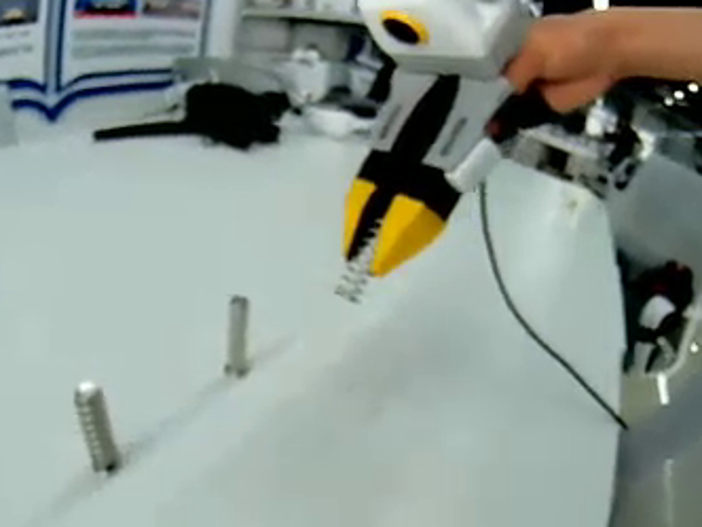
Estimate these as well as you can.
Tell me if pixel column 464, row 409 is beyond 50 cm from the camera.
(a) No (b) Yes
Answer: a
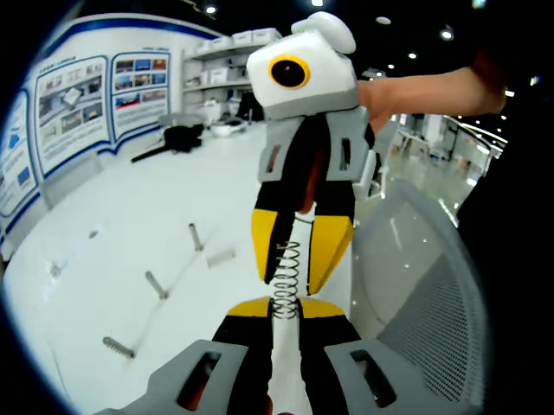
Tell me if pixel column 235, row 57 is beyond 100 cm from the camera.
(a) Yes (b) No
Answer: a
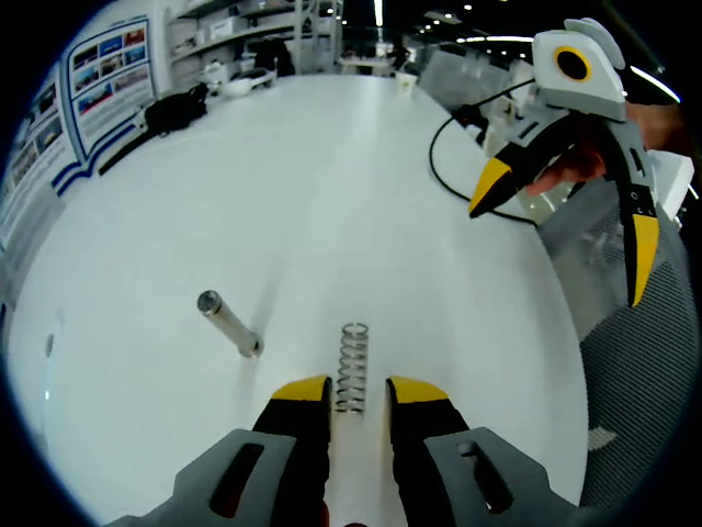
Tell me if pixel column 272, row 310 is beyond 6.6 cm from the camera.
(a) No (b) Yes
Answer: b
